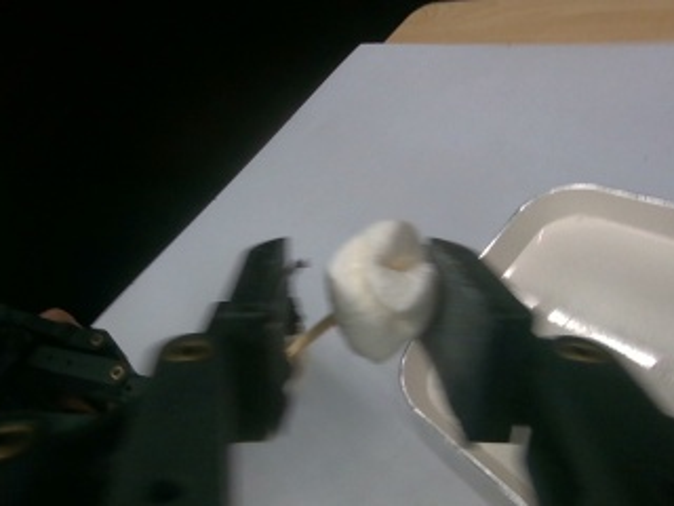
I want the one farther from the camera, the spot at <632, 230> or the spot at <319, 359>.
spot at <319, 359>
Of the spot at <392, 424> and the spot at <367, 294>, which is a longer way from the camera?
spot at <392, 424>
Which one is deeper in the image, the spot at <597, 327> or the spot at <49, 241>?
spot at <49, 241>
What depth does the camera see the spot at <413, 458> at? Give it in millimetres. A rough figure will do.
227
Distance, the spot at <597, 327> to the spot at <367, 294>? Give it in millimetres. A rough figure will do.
174
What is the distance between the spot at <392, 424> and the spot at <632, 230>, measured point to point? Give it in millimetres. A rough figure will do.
157
